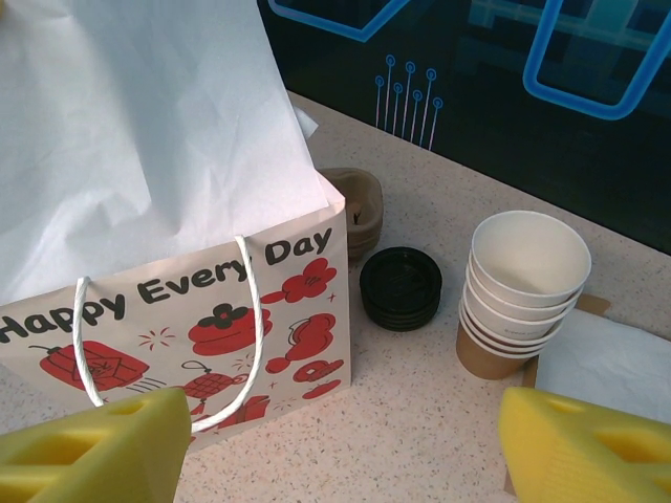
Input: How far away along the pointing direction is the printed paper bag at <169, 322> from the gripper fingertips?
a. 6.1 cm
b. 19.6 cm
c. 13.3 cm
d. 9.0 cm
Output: c
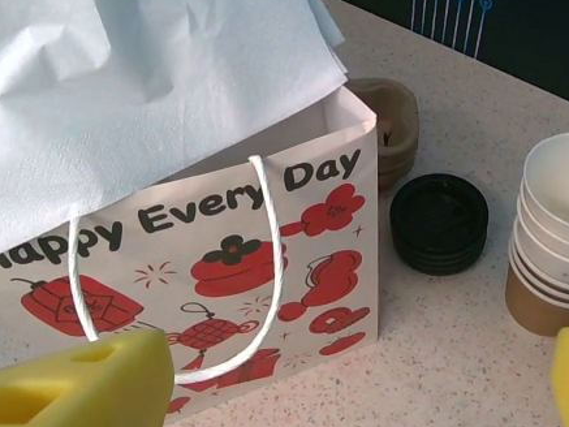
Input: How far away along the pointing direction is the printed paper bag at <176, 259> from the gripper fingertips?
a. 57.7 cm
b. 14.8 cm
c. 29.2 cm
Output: b
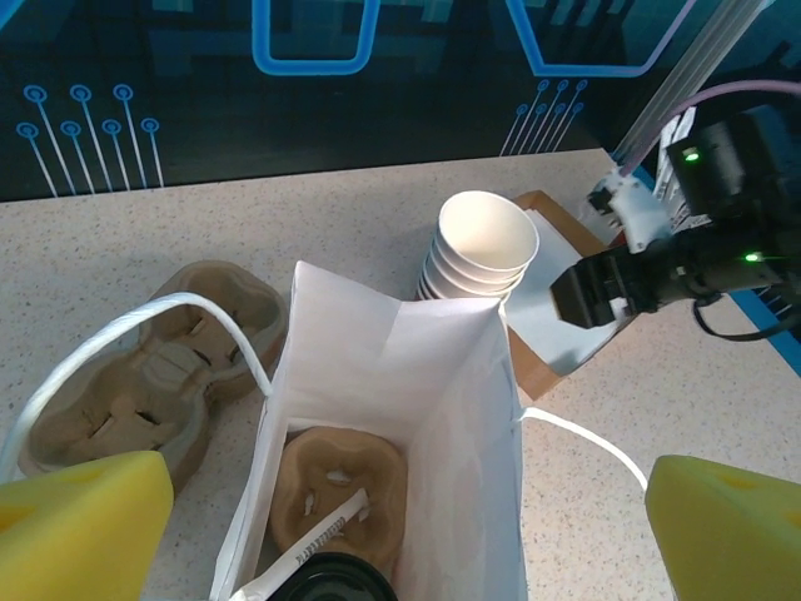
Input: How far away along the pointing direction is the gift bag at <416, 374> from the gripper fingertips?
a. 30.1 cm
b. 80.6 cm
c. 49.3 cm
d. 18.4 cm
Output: d
